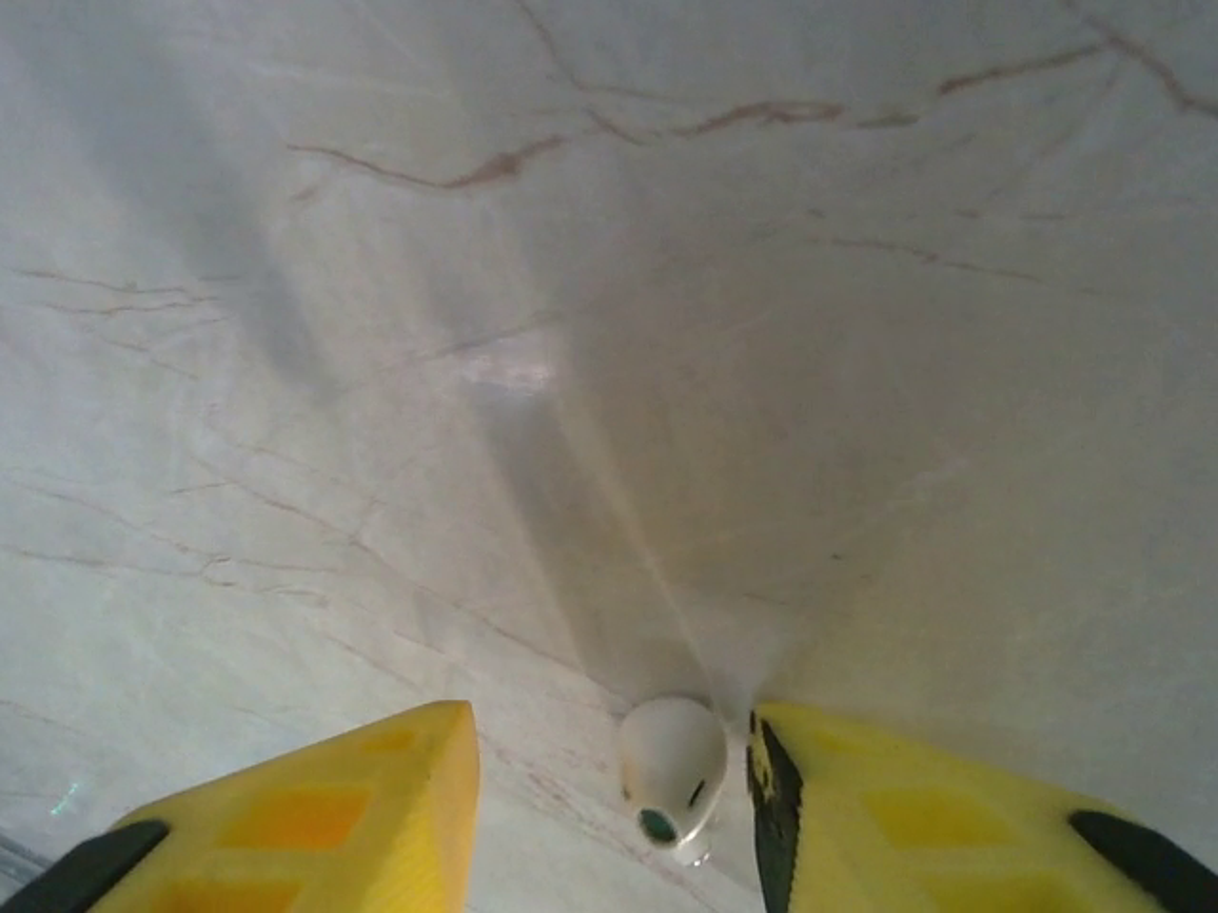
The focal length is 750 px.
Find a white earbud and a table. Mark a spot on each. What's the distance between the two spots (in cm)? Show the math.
White earbud: at (670, 767), depth ≈ 9.0 cm
Table: at (571, 286), depth ≈ 7.0 cm
Offset across the image ≈ 5.5 cm
Depth offset = 9.0 − 7.0 = 2.0 cm
Distance = √(offset across the image² + depth offset²) = √(5.5² + 2.0²) = 5.9 cm
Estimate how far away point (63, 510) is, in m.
0.128
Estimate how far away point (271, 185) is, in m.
0.077
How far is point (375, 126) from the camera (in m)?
0.069
